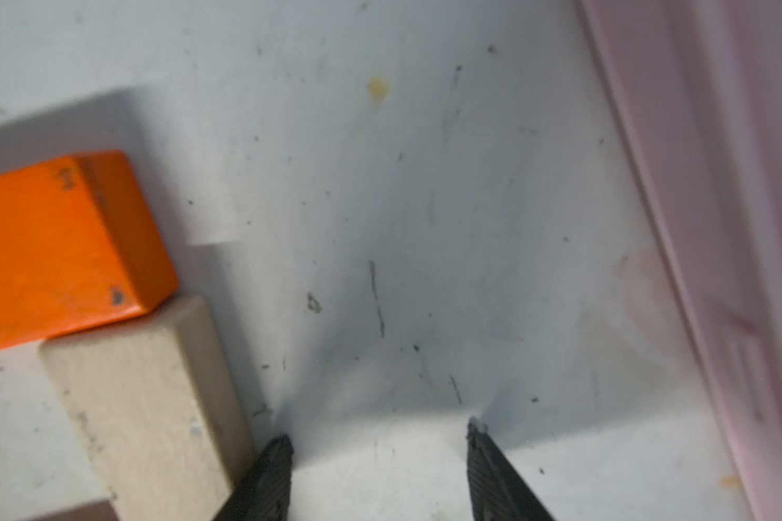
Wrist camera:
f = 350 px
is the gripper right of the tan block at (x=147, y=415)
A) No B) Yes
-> B) Yes
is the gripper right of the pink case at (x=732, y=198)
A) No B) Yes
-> A) No
